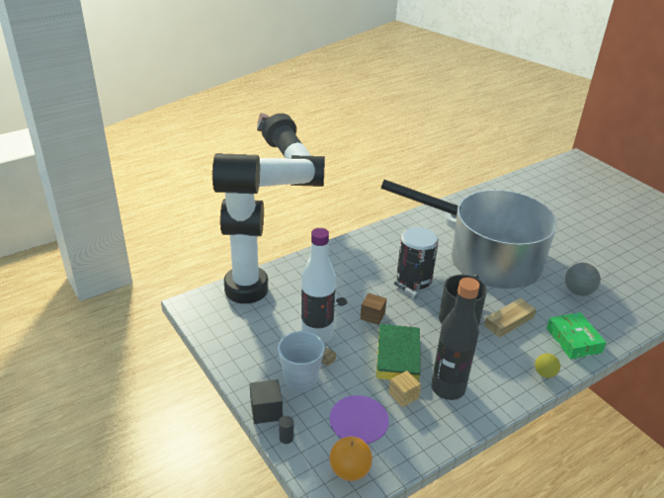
Of the ball @ (582, 279) and point (192, 215), the one in front from the camera's view is the ball @ (582, 279).
The distance from the camera to the block @ (510, 317) comes out to 1.3 metres.
The image puts the pot @ (499, 224) at a depth of 1.5 metres.
Point (496, 388) is at a depth of 1.2 metres.
In camera coordinates, the cylinder @ (286, 429) has a depth of 1.0 metres.
Of the two, point (212, 205) and point (549, 372), the farther is point (212, 205).
The range from the camera to point (589, 392) is 2.1 metres.
